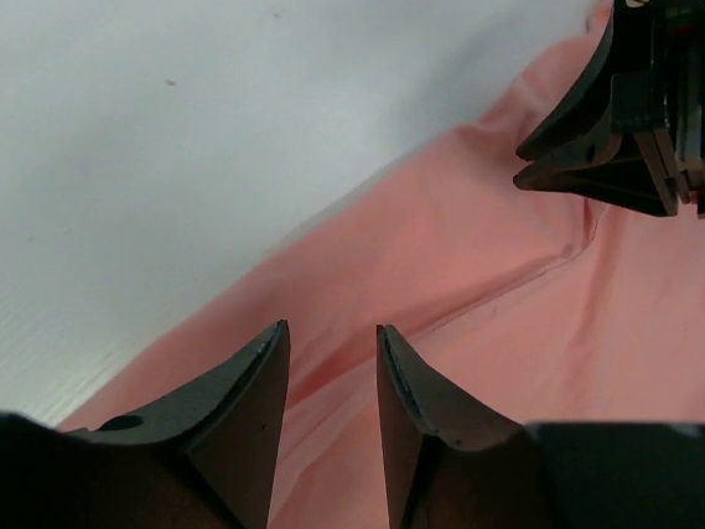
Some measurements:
the spot at (x=524, y=107) camera depth (centimetres) = 33.3
closest to lens, the spot at (x=110, y=16) or the spot at (x=366, y=13) = spot at (x=110, y=16)
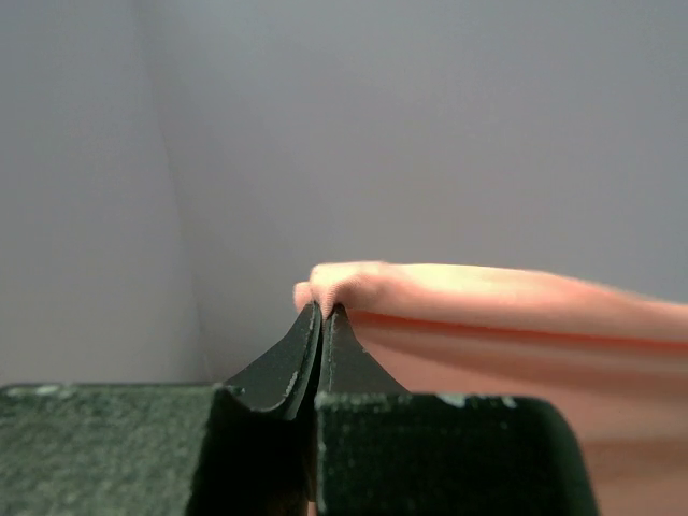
the spot at (x=509, y=459) camera depth (centimetres) = 3.0
closest to lens, the spot at (x=180, y=52) or the spot at (x=66, y=337) = spot at (x=66, y=337)
